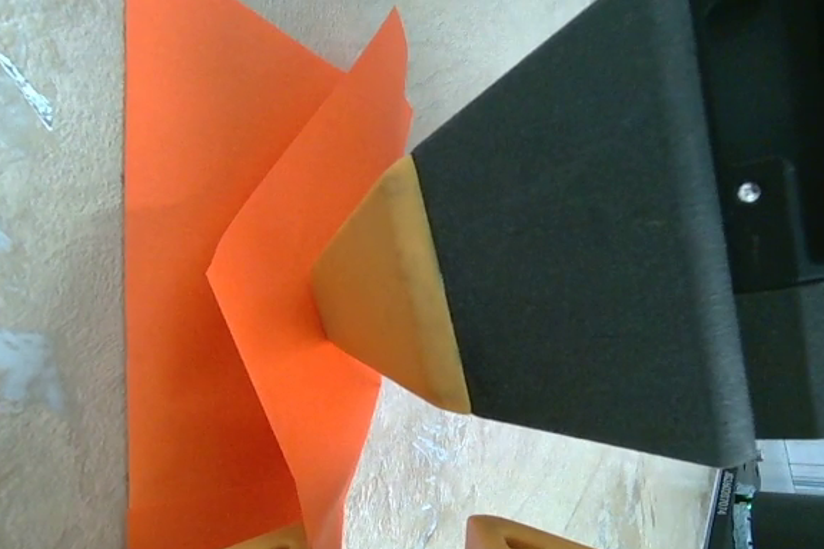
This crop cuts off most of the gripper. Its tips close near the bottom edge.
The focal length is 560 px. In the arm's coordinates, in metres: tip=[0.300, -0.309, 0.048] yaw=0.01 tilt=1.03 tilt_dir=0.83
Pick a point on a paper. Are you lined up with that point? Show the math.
Paper: pixel (252, 137)
Spot straight below the gripper: (273, 526)
Error right in the picture ~ -0.014 m
Error up in the picture ~ 0.082 m
Picture right, in the arm's axes = (cos(yaw), sin(yaw)) = (cos(0.01), sin(0.01)) = (1.000, 0.010)
Picture up, in the arm's axes = (-sin(yaw), cos(yaw)) = (-0.010, 1.000)
Move = error right * picture right + error up * picture up = -0.014 * (1.000, 0.010) + 0.082 * (-0.010, 1.000) = (-0.015, 0.082) m
New position = tip + move = (0.300, -0.309) + (-0.015, 0.082) = (0.285, -0.227) m
Length of the move = sqrt((-0.015)**2 + 0.082**2) = 0.083 m
Lined up (within 0.02 m)? 0.083 >= 0.02, so no
